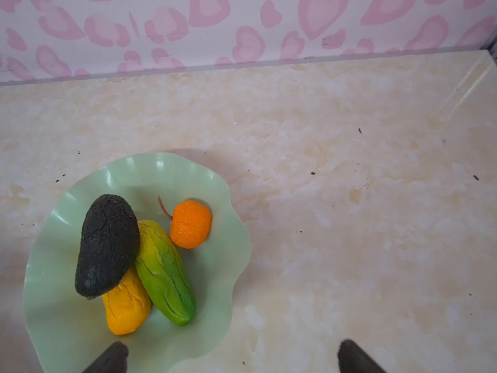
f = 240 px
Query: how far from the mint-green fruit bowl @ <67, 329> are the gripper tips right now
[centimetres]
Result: Around 21.6 cm
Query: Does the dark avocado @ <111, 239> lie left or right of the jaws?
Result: Left
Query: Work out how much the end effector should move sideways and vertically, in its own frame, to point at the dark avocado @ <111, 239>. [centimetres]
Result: Left: 10.4 cm / down: 2.8 cm
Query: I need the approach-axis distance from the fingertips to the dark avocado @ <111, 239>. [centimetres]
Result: Around 12.4 cm
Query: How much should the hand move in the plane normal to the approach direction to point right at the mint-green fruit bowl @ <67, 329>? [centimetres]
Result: Left: 15.5 cm / down: 11.0 cm
